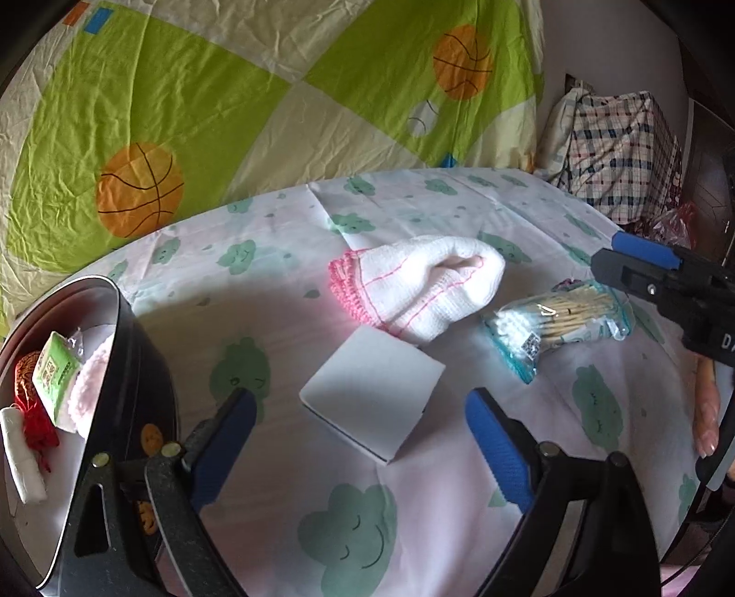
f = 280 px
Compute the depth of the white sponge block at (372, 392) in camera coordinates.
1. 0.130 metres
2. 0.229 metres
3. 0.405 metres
1. 0.130 metres
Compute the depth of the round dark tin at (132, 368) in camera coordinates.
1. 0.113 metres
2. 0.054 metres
1. 0.113 metres
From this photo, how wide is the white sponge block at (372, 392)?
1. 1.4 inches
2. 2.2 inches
2. 2.2 inches
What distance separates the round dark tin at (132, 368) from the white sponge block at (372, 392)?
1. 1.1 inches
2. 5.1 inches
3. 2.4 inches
2. 5.1 inches
